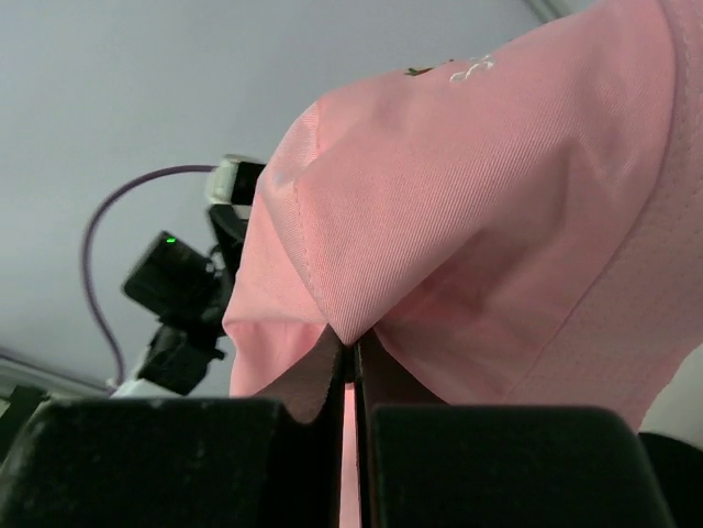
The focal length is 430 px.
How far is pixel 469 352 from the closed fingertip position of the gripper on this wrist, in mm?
45

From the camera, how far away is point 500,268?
0.143 metres

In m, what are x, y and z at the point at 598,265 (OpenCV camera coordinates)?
(0.085, 0.001, 0.146)

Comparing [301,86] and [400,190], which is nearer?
[400,190]

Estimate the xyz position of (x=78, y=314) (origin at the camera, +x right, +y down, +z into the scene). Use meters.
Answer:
(-0.475, 0.088, 0.747)

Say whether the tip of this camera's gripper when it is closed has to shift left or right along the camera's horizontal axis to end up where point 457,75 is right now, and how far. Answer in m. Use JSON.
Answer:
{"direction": "right", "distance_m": 0.036}

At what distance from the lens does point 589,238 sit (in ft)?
0.465

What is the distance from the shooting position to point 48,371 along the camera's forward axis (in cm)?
77.6

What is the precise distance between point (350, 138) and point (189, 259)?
12.20 inches

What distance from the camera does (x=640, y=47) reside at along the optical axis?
0.416 feet

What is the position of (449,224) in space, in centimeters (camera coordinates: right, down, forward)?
(2.6, -1.0, 11.4)

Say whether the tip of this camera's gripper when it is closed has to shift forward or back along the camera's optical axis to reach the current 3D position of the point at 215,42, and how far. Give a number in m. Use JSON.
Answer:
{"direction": "forward", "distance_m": 0.478}

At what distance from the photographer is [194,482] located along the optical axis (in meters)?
0.031

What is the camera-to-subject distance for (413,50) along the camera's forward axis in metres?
0.702

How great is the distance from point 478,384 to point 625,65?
11.1 centimetres

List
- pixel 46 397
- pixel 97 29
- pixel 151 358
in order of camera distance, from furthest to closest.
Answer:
pixel 46 397, pixel 97 29, pixel 151 358

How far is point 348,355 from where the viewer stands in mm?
106

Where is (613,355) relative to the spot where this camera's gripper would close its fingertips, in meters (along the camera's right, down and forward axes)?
(0.100, 0.018, 0.011)

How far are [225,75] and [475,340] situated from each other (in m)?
0.631

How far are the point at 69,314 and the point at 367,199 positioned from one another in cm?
80.0

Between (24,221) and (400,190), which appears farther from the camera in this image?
(24,221)

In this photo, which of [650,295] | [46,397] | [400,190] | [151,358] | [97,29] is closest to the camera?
[400,190]

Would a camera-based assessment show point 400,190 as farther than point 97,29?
No

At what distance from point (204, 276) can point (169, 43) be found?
40.1cm

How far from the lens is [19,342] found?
2.440 ft

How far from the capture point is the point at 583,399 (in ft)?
0.546

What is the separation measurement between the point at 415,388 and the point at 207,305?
368 mm
